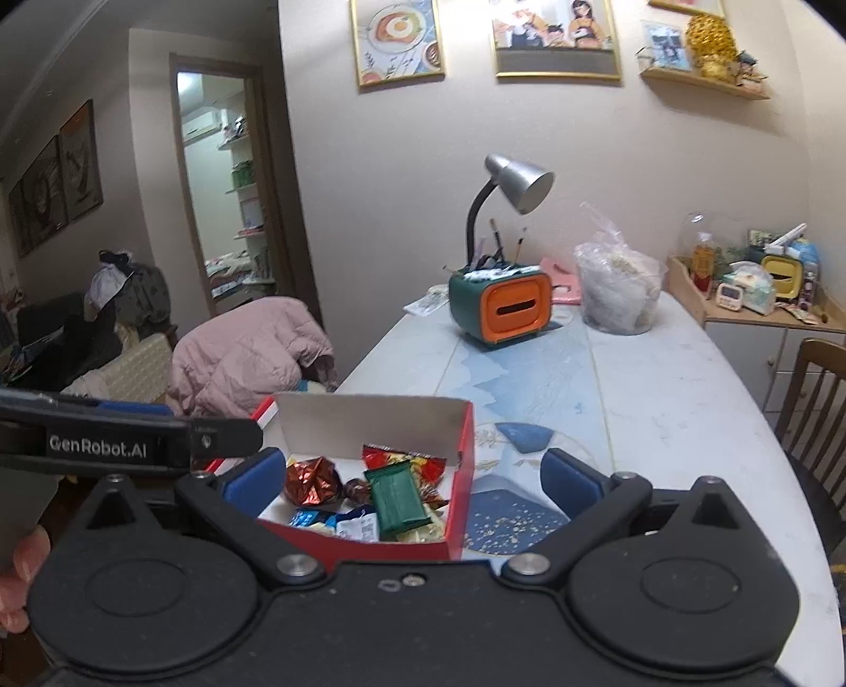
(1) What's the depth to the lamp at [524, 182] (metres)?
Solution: 0.828
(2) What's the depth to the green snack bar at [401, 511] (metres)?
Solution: 0.363
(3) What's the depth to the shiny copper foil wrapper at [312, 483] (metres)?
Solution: 0.428
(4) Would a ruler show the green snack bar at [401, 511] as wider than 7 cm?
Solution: No.
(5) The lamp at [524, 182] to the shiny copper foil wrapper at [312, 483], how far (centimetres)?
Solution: 77.9
